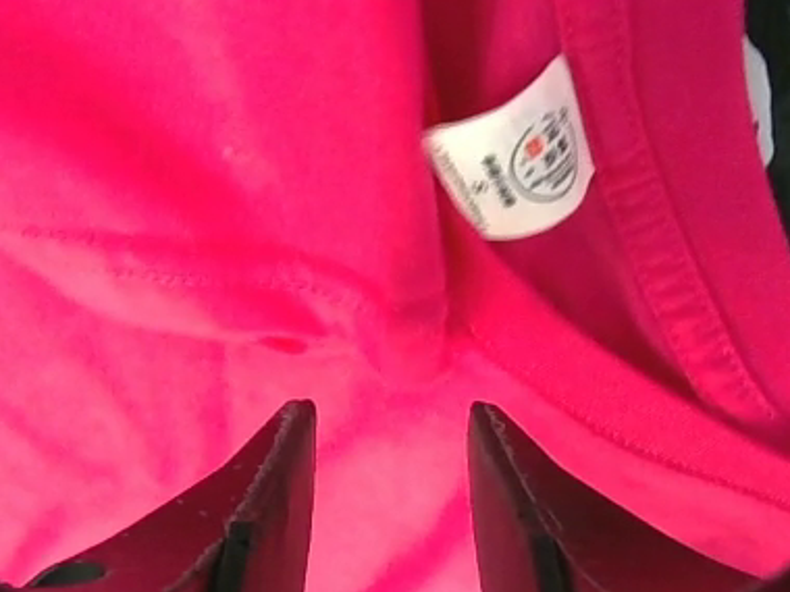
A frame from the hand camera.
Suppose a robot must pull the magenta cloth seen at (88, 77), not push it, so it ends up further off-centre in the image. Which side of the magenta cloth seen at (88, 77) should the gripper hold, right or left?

Left.

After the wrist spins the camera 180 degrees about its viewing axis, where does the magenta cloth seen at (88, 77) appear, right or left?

Right.

